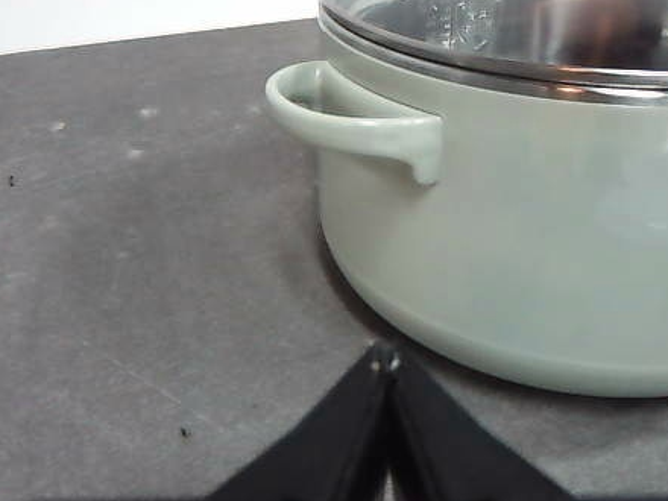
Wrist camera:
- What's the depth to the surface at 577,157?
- ~198 mm
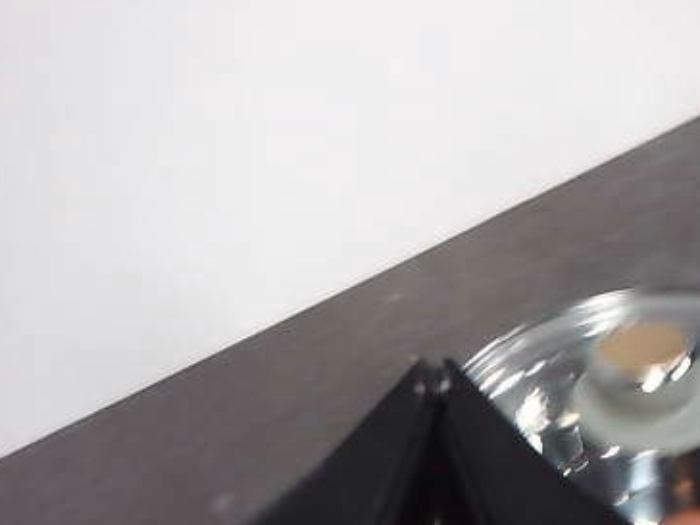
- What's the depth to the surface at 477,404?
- ~114 mm
